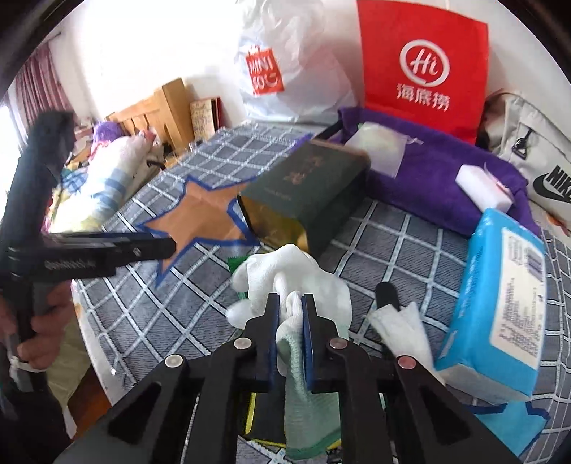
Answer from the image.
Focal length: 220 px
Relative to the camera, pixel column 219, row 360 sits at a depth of 2.5 in.
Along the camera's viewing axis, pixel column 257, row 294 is 5.4 in out.
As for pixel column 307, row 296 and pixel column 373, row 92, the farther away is pixel column 373, row 92.
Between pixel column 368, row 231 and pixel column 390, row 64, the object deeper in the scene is pixel column 390, row 64.
